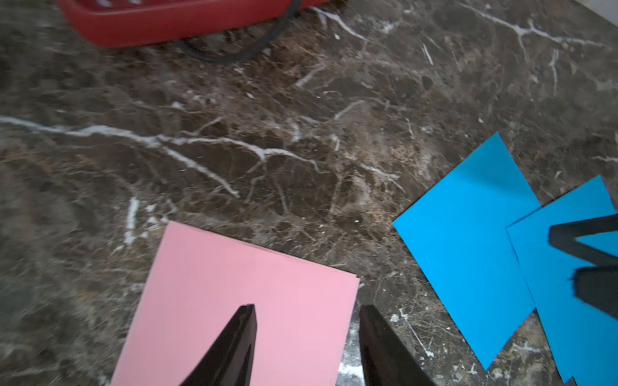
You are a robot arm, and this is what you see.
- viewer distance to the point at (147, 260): 19.4cm
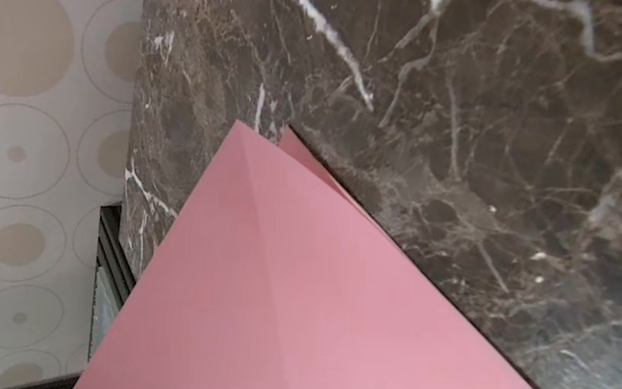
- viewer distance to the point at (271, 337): 22.6cm
